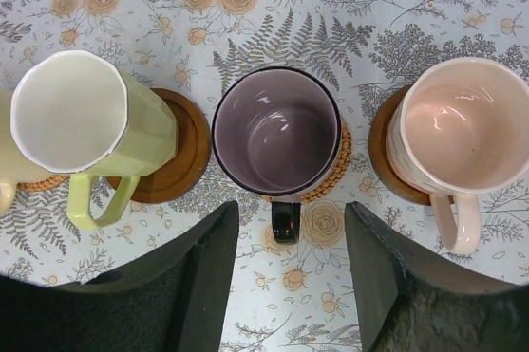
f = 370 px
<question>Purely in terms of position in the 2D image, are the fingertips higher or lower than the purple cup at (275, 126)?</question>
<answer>Lower</answer>
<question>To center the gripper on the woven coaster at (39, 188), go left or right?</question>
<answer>Left</answer>
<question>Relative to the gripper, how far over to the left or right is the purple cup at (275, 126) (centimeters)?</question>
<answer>Left 1.5 cm</answer>
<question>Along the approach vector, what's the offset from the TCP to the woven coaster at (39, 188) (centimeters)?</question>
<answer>13.1 cm</answer>
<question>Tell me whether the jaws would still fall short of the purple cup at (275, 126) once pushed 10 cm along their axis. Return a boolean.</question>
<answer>True</answer>
